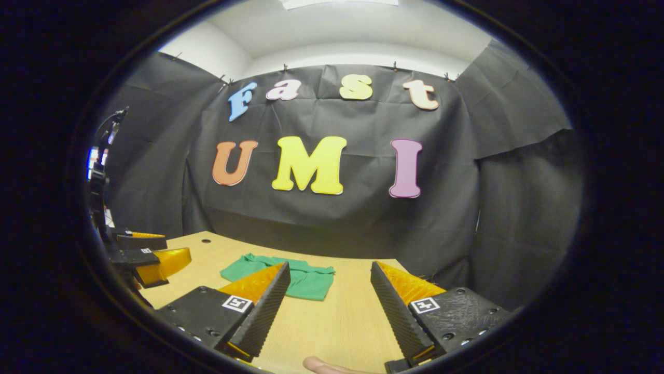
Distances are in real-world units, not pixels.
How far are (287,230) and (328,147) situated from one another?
49.7 cm

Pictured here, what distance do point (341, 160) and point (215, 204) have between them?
0.773 m

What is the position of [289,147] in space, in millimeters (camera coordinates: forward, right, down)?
(805, -229, -256)

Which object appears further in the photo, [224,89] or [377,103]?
[224,89]

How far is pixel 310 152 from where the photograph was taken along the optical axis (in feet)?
2.596

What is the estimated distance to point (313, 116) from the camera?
81.9 cm

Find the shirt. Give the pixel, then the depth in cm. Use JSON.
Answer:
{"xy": [305, 280], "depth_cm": 50.3}

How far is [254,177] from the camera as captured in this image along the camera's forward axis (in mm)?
799

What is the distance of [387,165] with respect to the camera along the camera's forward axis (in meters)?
0.720

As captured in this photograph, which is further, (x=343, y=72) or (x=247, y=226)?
(x=343, y=72)

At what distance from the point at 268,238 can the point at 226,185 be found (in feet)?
1.372

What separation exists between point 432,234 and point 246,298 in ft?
2.649

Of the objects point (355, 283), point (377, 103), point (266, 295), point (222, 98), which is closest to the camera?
point (266, 295)

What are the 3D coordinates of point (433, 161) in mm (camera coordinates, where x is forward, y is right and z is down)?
(693, 492, -169)

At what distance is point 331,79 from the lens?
2.777ft

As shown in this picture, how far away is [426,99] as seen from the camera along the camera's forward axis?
2.396ft

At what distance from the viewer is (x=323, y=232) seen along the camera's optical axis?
748mm

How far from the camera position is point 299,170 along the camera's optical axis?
30.75 inches
